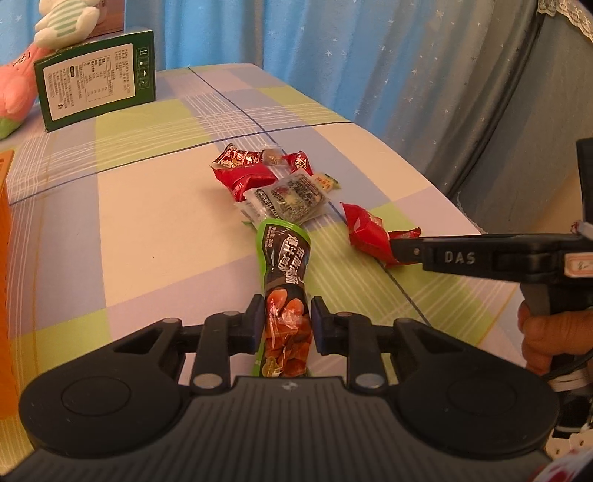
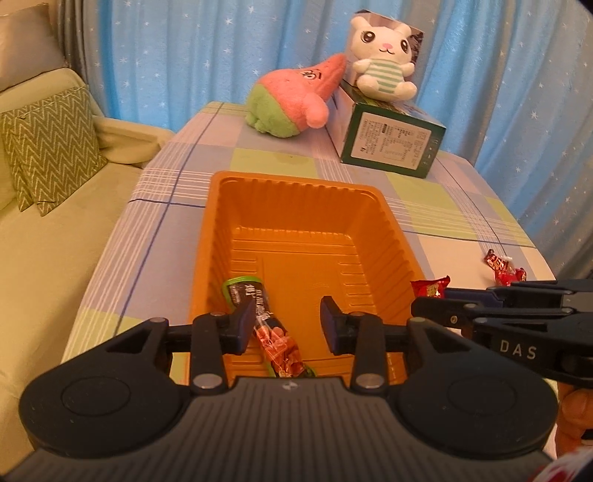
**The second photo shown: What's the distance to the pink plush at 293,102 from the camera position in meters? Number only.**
0.482

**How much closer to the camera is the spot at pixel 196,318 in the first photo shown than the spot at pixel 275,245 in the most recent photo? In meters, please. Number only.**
0.160

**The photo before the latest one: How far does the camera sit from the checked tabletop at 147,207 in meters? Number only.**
0.231

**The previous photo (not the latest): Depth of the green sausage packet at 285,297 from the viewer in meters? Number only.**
0.149

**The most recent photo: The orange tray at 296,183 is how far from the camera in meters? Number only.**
0.323

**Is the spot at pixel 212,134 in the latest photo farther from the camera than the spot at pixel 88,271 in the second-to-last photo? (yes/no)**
yes

